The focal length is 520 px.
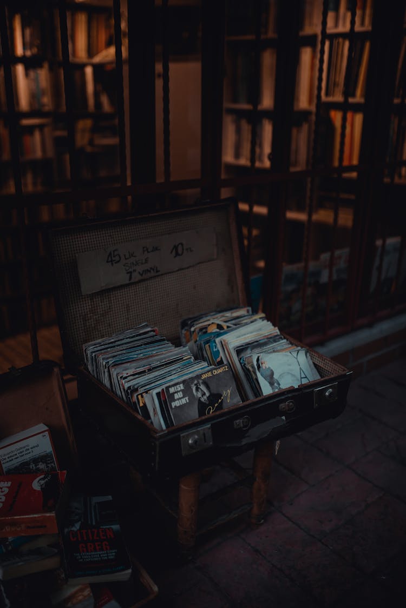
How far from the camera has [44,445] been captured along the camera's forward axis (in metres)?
1.93

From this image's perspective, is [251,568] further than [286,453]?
No

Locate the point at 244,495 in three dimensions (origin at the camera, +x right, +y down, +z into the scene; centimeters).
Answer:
(20, 91, 248)

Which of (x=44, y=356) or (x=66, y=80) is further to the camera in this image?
(x=44, y=356)

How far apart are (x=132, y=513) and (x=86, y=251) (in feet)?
4.02

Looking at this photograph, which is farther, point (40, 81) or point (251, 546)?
point (40, 81)

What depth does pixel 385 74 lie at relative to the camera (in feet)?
9.98

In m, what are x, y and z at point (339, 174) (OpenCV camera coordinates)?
(0.78, -0.74, 2.97)

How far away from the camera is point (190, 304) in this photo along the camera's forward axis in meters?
2.27

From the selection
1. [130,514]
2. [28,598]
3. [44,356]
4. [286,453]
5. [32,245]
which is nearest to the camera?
[28,598]

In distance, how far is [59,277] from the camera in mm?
1927

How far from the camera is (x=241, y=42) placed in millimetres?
3697

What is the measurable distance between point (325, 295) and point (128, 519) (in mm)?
1842

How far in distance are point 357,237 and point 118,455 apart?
2.00 metres

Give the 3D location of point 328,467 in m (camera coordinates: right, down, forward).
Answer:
(0.65, 0.84, 2.68)

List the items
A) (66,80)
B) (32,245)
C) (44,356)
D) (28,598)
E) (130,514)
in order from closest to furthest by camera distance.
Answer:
(28,598) < (66,80) < (130,514) < (44,356) < (32,245)

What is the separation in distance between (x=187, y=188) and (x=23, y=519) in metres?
1.47

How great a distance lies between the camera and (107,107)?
5.06 meters

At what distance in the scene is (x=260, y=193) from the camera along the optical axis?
421cm

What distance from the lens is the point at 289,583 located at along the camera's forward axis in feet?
6.63

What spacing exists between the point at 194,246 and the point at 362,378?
6.24 ft

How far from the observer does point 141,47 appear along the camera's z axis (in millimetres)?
2154

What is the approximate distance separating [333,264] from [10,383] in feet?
6.99
